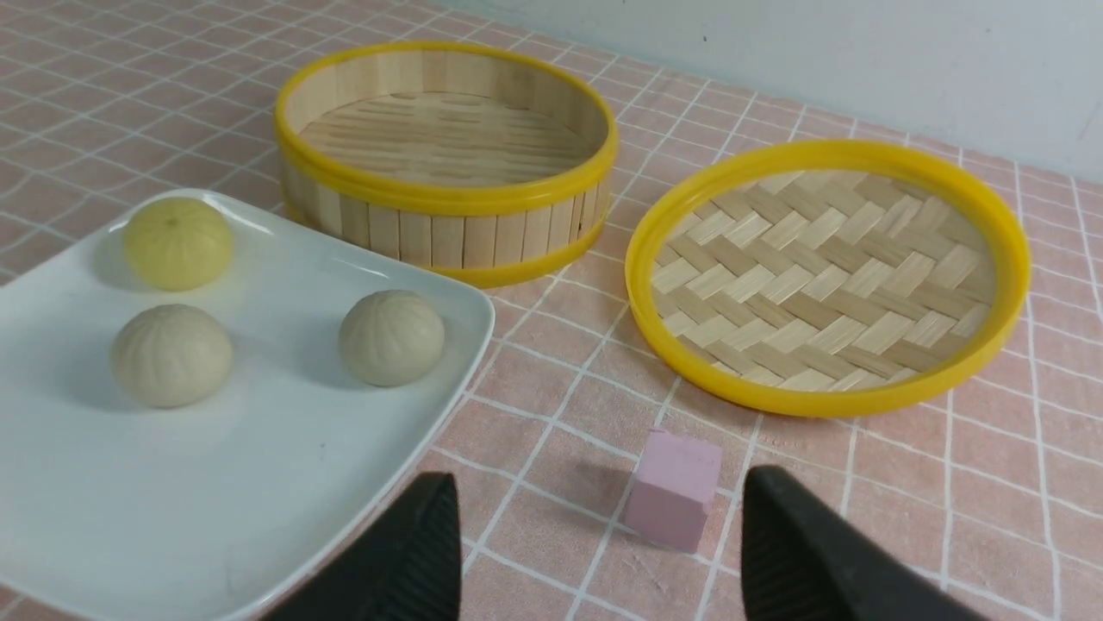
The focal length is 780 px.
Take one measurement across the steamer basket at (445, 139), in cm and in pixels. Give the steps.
Real span ≈ 22.4 cm
Opposite edges: (279, 97), (607, 206)
Span in the image = √((607 − 279)² + (206 − 97)²) = 346 px
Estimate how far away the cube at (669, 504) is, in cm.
34.3
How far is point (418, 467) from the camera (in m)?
0.368
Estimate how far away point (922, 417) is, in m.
0.433
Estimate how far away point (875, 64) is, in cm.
71.6
